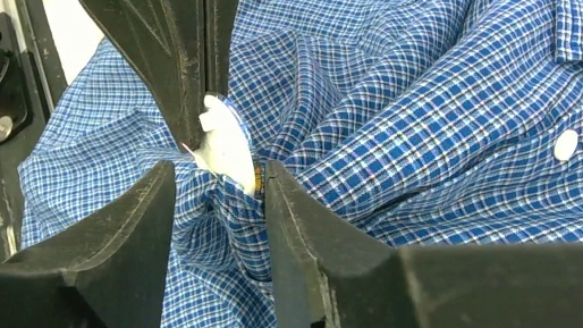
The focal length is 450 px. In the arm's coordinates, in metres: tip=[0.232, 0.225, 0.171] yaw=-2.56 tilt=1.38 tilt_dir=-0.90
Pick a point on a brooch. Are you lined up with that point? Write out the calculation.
Brooch: pixel (225, 145)
Spot straight below the gripper: (222, 172)
Error right in the picture ≈ 0.003 m
Error up in the picture ≈ 0.008 m
Picture right, in the arm's axes = (cos(yaw), sin(yaw)) = (cos(-2.56), sin(-2.56)) = (-0.836, -0.549)
Picture up, in the arm's axes = (-sin(yaw), cos(yaw)) = (0.549, -0.836)
Move = error right · picture right + error up · picture up = 0.003 · (-0.836, -0.549) + 0.008 · (0.549, -0.836) = (0.002, -0.008) m
Goal = tip + move = (0.232, 0.225) + (0.002, -0.008) = (0.234, 0.217) m
Length of the move = √(0.002² + (-0.008)²) = 0.008 m
Lined up (within 0.02 m)? 0.008 < 0.02, so yes
